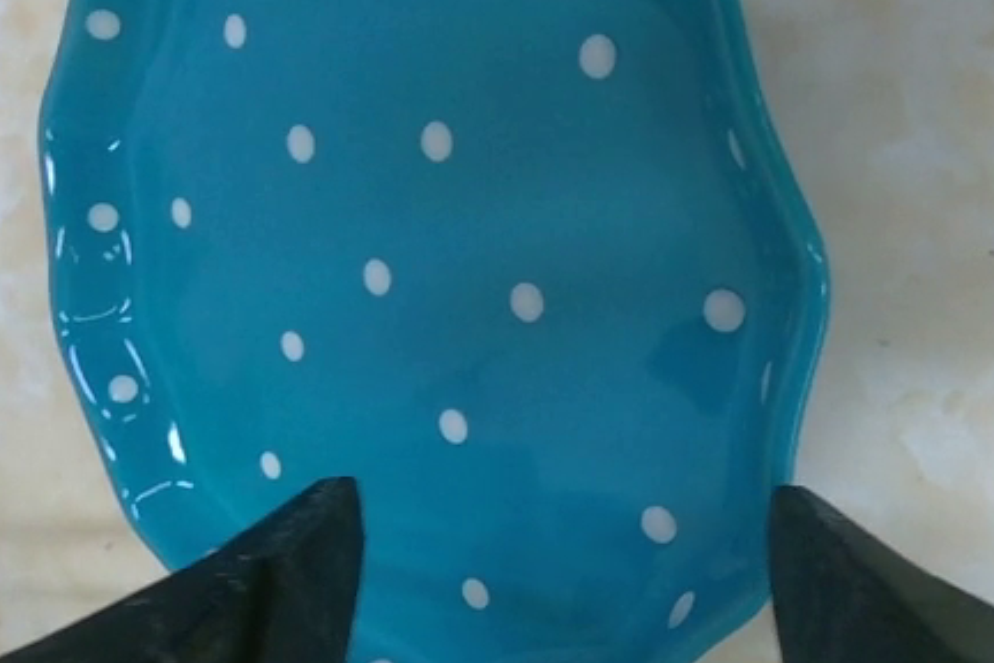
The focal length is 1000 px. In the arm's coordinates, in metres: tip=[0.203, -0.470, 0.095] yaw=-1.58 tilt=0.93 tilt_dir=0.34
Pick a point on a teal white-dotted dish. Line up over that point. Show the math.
Teal white-dotted dish: at (436, 235)
Going straight down, the gripper lands at: (659, 482)
Error right in the image ≈ -0.046 m
Error up in the image ≈ 0.049 m
Image right, in the arm's axes = (cos(yaw), sin(yaw)) = (cos(-1.58), sin(-1.58)) = (-0.009, -1.000)
Image up, in the arm's axes = (-sin(yaw), cos(yaw)) = (1.000, -0.009)
Move = error right * image right + error up * image up = -0.046 * (-0.009, -1.000) + 0.049 * (1.000, -0.009) = (0.049, 0.046) m
Target = tip + move = (0.203, -0.470) + (0.049, 0.046) = (0.252, -0.424) m
Distance to move = sqrt(0.049^2 + 0.046^2) = 0.067 m
Lined up before moving (within 0.02 m)? 0.067 >= 0.02, so no
